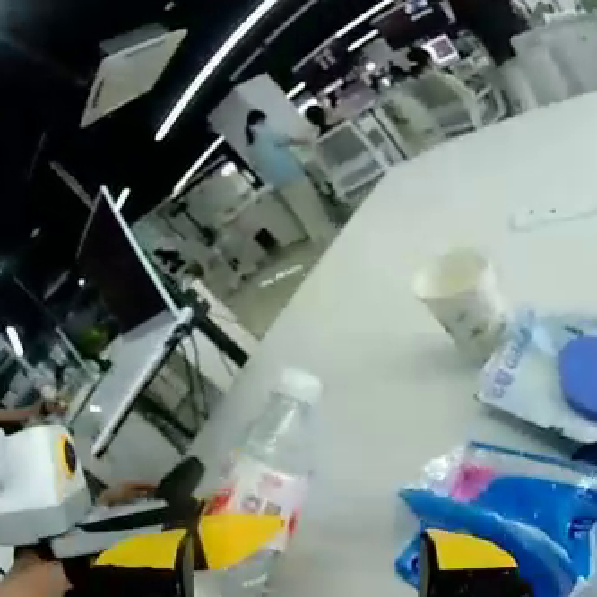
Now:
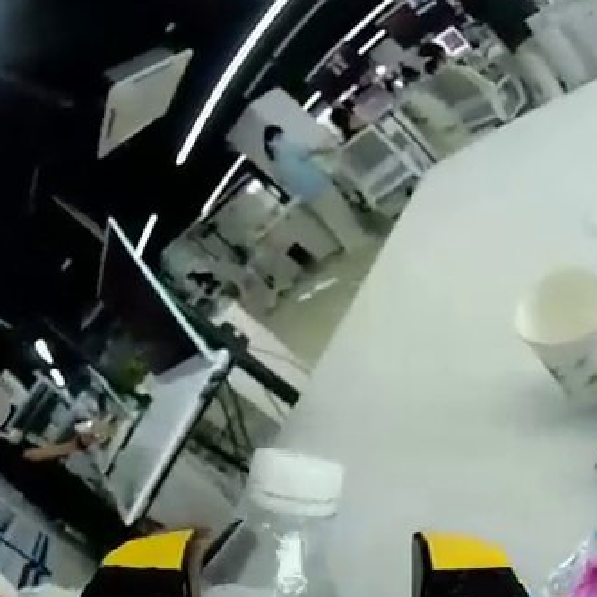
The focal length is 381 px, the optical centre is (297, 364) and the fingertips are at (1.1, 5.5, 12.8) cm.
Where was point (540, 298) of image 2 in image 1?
[441, 269]
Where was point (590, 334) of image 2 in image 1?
[463, 292]
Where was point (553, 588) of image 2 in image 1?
[428, 477]
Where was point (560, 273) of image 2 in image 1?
[457, 250]
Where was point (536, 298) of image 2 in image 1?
[438, 269]
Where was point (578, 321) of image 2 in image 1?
[463, 286]
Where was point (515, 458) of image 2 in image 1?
[414, 395]
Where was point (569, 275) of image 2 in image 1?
[463, 251]
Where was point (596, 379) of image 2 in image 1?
[477, 332]
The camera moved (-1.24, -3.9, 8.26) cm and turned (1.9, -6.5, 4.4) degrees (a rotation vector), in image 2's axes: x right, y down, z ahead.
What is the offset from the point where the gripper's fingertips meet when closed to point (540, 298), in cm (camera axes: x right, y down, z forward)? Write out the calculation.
In image 1: (441, 269)
Lens distortion: too large to triangulate
Depth by eye: about 21.9 cm
Right of the camera: about 16.6 cm
Down from the camera: about -4.5 cm
From the fingertips = (right, down, depth) - fingertips = (16.6, -4.5, 21.9) - (1.1, 5.5, 12.8) = (15.5, -10.0, 9.1) cm
Between the fingers? no
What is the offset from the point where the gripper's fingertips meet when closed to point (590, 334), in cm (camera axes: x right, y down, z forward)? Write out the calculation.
In image 1: (463, 292)
Lens distortion: too large to triangulate
Depth by eye: about 16.5 cm
Right of the camera: about 16.3 cm
Down from the camera: about -1.7 cm
From the fingertips = (right, down, depth) - fingertips = (16.3, -1.7, 16.5) - (1.1, 5.5, 12.8) = (15.2, -7.2, 3.7) cm
Between the fingers? no
